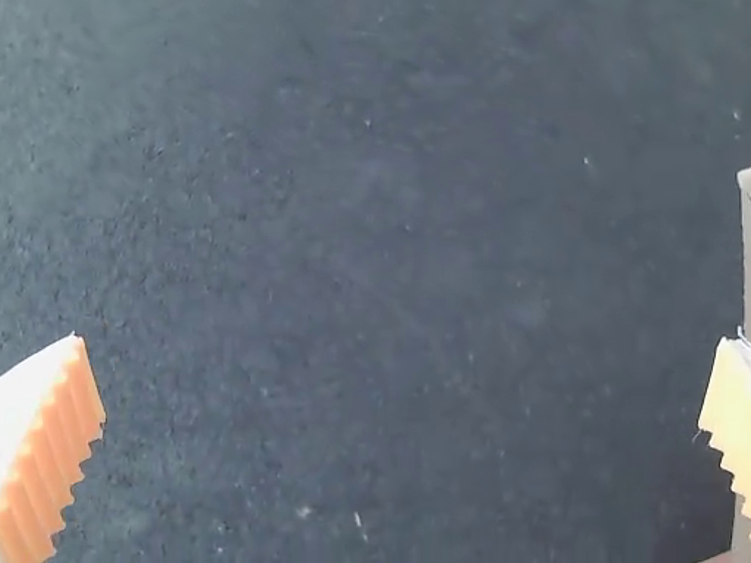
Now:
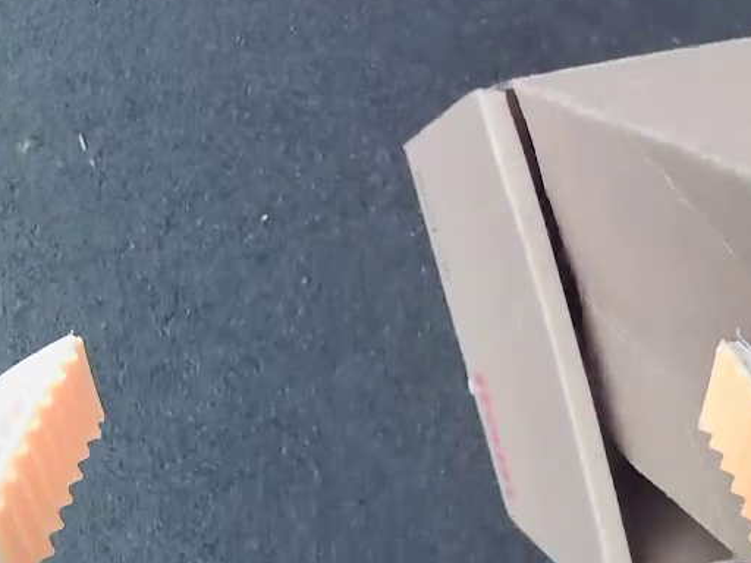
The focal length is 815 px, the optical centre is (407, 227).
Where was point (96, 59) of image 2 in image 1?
[372, 453]
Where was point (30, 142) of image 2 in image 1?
[306, 511]
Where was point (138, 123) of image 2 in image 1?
[405, 513]
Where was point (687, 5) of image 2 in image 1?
out of view
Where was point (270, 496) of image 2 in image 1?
out of view
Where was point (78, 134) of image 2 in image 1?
[352, 513]
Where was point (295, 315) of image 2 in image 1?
out of view
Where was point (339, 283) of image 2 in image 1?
out of view
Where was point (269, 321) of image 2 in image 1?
out of view
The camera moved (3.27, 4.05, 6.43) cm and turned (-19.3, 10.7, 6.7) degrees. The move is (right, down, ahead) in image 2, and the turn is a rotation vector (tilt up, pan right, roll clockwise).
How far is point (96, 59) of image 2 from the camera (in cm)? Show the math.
Match in image 1: (372, 453)
Lens distortion: too large to triangulate
Estimated depth ≈ 22.9 cm
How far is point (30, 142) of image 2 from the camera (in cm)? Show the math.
Match in image 1: (306, 511)
Lens distortion: too large to triangulate
Estimated depth ≈ 22.3 cm
